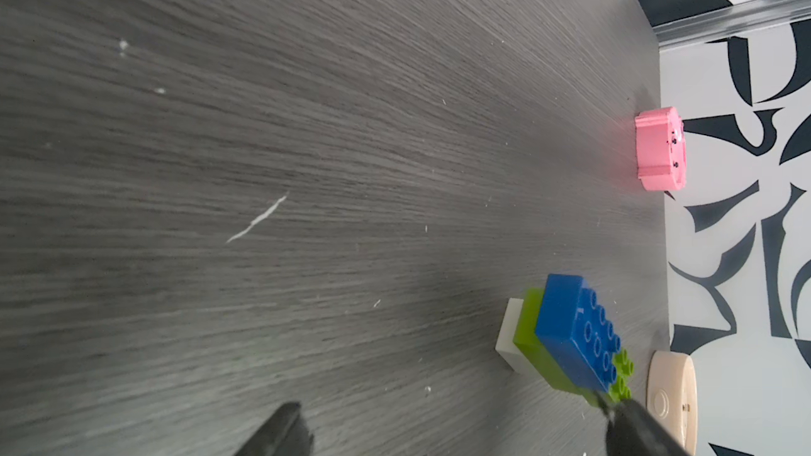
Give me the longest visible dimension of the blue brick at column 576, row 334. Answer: approximately 2.7 inches
